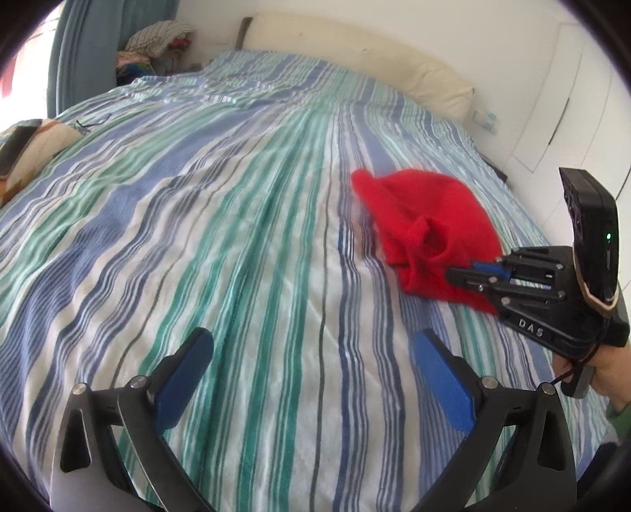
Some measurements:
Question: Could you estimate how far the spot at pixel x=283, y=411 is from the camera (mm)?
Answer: Its depth is about 119 millimetres.

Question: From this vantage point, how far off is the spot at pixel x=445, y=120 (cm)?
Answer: Roughly 119.4 centimetres.

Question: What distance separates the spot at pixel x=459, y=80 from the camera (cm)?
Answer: Looks like 106.5 centimetres.

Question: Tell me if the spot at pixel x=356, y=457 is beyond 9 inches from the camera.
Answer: no

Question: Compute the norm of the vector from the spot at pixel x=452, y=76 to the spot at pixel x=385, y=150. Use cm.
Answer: About 139.0 centimetres apart.

